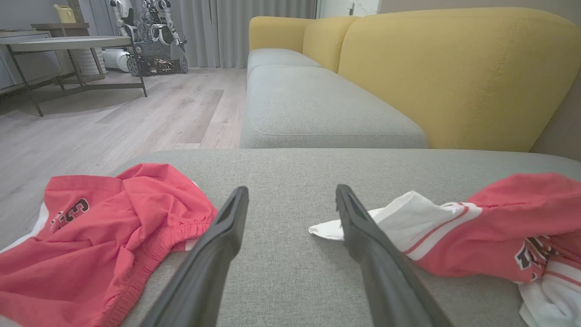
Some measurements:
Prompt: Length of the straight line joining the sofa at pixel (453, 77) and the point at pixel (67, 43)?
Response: Close to 208.2 cm.

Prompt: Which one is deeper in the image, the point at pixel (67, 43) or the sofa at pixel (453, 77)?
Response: The point at pixel (67, 43) is the more distant one.

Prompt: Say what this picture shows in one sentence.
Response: Two dark gripper fingers reach over a grey sofa seat with a red and white piece of clothing lying on either side.

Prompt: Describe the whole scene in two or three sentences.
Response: Red and white garments lie crumpled to the left and right on the grey seat of a sofa with yellow back cushions, with two dark gripper fingers between them. Beyond the sofa is a pale wood floor with a table on the left. At the back, robotic-looking equipment stands in front of grey curtains.

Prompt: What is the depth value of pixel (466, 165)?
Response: 40.1 cm.

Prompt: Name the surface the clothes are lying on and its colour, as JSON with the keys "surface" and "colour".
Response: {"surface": "sofa seat", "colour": "grey"}

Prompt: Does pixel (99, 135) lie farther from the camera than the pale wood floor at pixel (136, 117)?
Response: No

